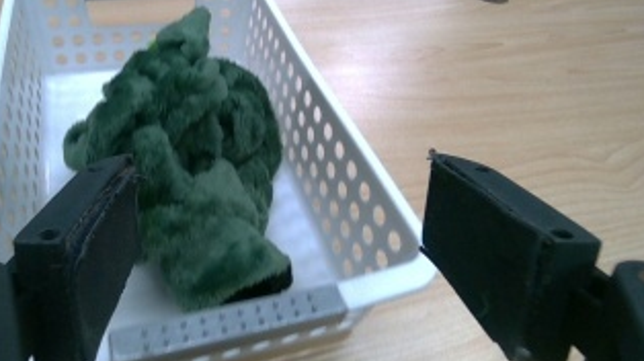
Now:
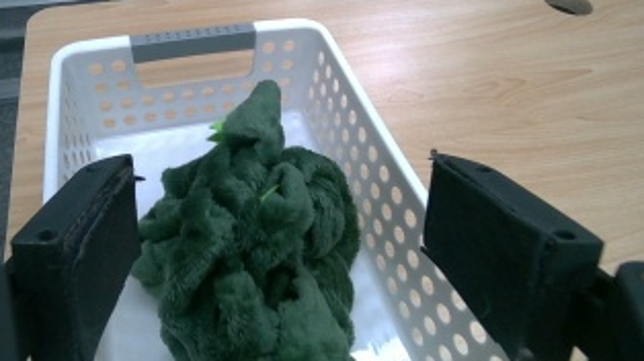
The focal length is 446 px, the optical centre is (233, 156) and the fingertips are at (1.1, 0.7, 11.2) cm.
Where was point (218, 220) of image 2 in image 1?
[139, 84]
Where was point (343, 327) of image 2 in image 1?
[258, 209]
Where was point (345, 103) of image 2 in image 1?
[276, 45]
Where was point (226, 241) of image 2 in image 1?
[145, 97]
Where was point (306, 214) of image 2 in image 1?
[218, 87]
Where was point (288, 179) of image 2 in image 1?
[205, 64]
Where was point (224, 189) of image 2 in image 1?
[148, 68]
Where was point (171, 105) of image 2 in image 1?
[120, 46]
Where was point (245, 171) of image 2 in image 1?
[169, 59]
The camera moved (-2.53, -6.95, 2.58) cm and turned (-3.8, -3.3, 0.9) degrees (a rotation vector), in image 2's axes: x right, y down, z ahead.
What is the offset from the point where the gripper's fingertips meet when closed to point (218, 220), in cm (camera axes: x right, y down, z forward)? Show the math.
Same point in image 1: (139, 84)
Lens distortion: small
Without the rotation = (139, 84) rotated by (3.8, 3.3, -0.9) degrees = (163, 55)
Disparity in y = 55 − 220 = -165 px
Pixels from centre = 55 − 156 = -101 px
Depth = (focal length × move down − pixels from centre × move ahead) ÷ disparity = (446 × (-6.95) − (-101) × 2.58) ÷ (-165) = (-3099.7 − (-260.58)) ÷ (-165) = -2839.12 ÷ (-165) = 17.2 cm
Right of the camera = (x − centre x) × depth ÷ focal length = (218 − 233) × 17.2 ÷ 446 = -0.6 cm
Down from the camera = (y − centre y) × depth ÷ focal length = (220 − 156) × 17.2 ÷ 446 = 2.5 cm
Offset = (right, down, depth) − fingertips = (-0.6, 2.5, 17.2) − (1.1, 0.7, 11.2) = (-1.7, 1.8, 6.0) cm
Between the fingers? no
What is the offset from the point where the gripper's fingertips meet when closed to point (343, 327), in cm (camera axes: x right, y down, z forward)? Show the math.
Same point in image 1: (258, 209)
Lens distortion: small
Without the rotation = (258, 209) rotated by (3.8, 3.3, -0.9) degrees = (284, 179)
Disparity in y = 179 − 327 = -148 px
Pixels from centre = 179 − 156 = 23 px
Depth = (focal length × move down − pixels from centre × move ahead) ÷ disparity = (446 × (-6.95) − 23 × 2.58) ÷ (-148) = (-3099.7 − 59.34) ÷ (-148) = -3159.04 ÷ (-148) = 21.3 cm
Right of the camera = (x − centre x) × depth ÷ focal length = (343 − 233) × 21.3 ÷ 446 = 5.3 cm
Down from the camera = (y − centre y) × depth ÷ focal length = (327 − 156) × 21.3 ÷ 446 = 8.2 cm
Offset = (right, down, depth) − fingertips = (5.3, 8.2, 21.3) − (1.1, 0.7, 11.2) = (4.2, 7.5, 10.1) cm
Between the fingers? no
